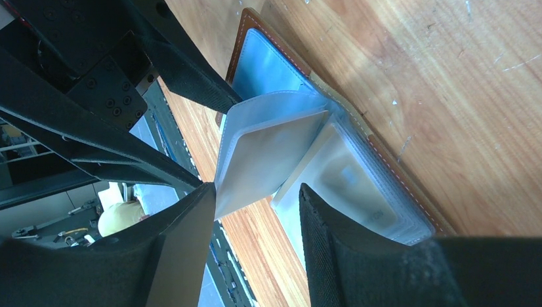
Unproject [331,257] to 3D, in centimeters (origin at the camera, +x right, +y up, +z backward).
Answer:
(1.5, -2.5, -6.9)

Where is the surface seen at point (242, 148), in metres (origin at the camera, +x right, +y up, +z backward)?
(-0.012, 0.002, -0.119)

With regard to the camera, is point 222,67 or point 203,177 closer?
point 222,67

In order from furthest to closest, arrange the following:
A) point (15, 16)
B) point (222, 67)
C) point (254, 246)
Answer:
point (254, 246) > point (222, 67) > point (15, 16)

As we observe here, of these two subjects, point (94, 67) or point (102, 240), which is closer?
point (102, 240)

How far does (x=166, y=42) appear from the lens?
6.19 inches

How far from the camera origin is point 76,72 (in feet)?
0.49

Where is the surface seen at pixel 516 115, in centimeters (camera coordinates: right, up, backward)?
(7.7, 1.2, -8.9)

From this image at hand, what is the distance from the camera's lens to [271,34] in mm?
151

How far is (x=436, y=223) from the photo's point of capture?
114mm

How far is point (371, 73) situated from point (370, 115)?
1.9 cm

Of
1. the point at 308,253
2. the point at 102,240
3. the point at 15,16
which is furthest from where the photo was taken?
the point at 15,16

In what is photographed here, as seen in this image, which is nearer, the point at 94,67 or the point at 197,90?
the point at 94,67

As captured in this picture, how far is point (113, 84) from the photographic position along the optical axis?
16.9 centimetres

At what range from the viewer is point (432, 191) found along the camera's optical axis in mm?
118

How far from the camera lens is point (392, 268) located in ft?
0.14

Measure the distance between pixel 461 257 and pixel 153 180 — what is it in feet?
0.53

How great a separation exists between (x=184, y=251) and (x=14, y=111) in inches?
3.70

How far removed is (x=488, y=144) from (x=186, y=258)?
11.0 cm

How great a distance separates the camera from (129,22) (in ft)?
0.53

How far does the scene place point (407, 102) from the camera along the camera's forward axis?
0.378ft

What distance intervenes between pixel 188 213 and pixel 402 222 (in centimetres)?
8.3

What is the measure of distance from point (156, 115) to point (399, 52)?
38.7 centimetres
